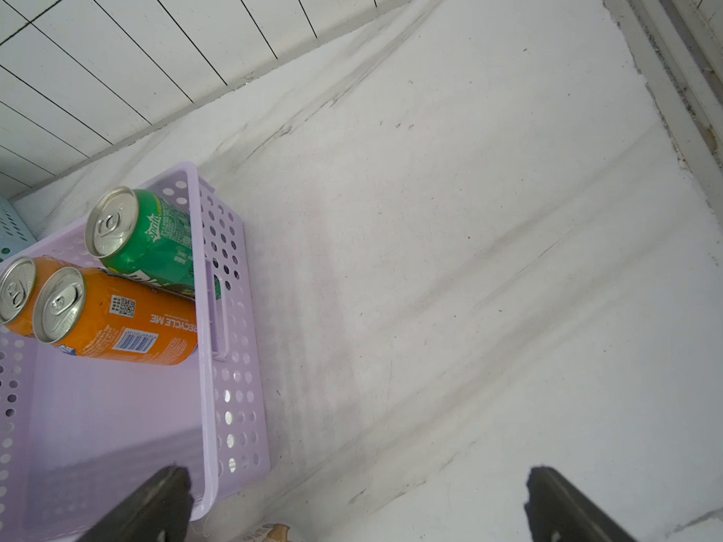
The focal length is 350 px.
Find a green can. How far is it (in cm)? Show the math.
Location: (137, 235)
Edge pixels: (134, 279), (159, 197)
Size in the image = sqrt((159 - 134)**2 + (279 - 197)**2) = 86 px
Physical size ~ 6.3 cm
Distance = focal length * physical size / size in the image = 350 * 6.3 / 86 = 25.6 cm
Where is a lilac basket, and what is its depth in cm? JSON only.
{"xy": [81, 424], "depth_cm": 37.5}
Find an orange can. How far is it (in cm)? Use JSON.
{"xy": [102, 315], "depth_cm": 25.8}
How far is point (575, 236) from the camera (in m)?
0.256
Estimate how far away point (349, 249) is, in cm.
31.8
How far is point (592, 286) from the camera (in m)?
0.244
